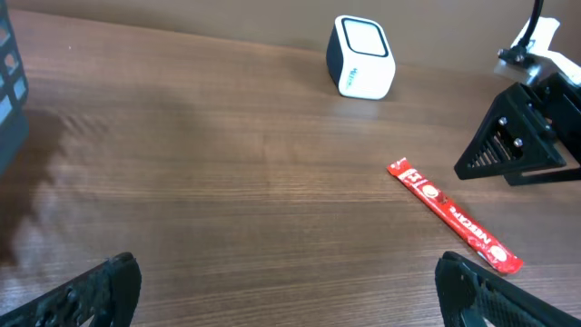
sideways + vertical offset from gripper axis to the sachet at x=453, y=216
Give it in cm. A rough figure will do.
right 17 centimeters and down 11 centimeters
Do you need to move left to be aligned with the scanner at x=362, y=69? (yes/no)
no
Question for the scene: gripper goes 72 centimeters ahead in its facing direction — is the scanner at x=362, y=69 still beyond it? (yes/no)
no
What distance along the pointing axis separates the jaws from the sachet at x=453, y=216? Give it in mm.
181 millimeters
